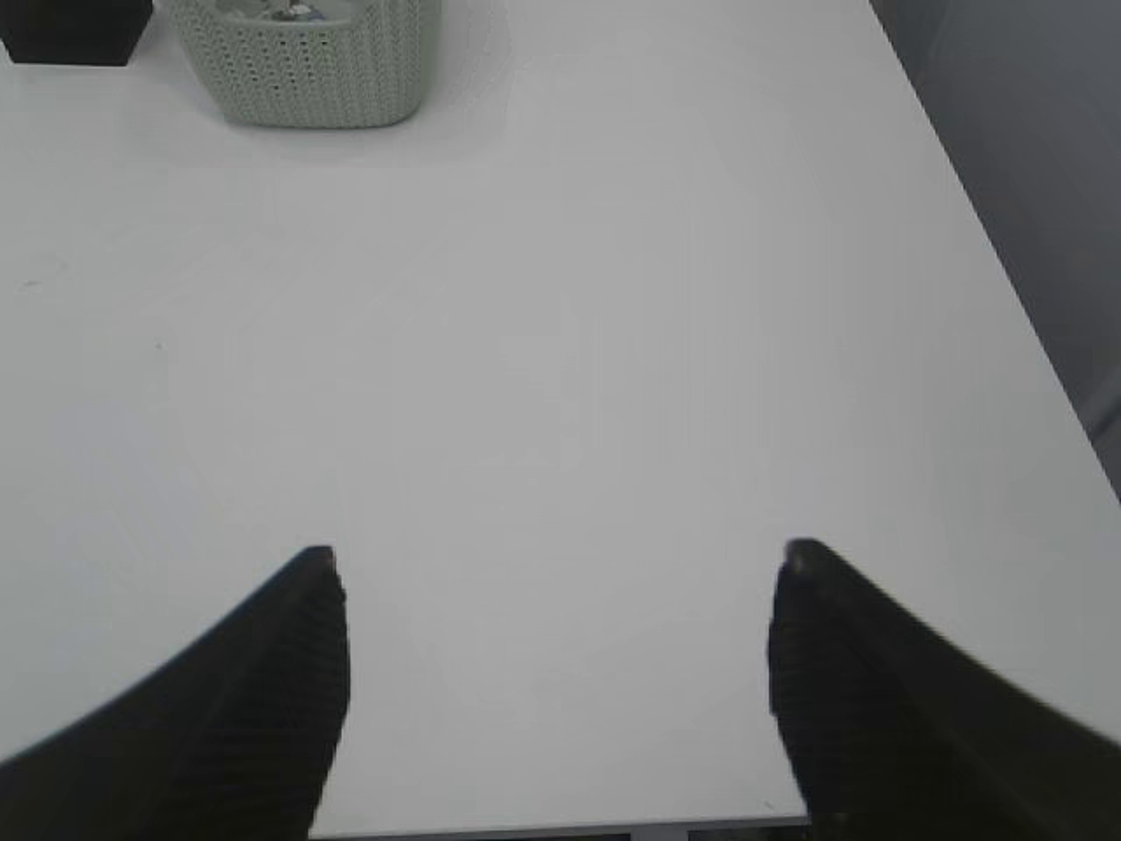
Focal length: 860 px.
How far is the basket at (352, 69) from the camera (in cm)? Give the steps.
True size ≈ 13.1 cm
Opposite edges: (193, 63), (431, 63)
Size in pixels = 431 − 193 = 238 px
Depth = focal length × true size / size in pixels = 860 × 13.1 / 238 = 47.3 cm
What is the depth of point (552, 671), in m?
0.332
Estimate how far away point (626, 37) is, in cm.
59.8
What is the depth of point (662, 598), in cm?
35.2
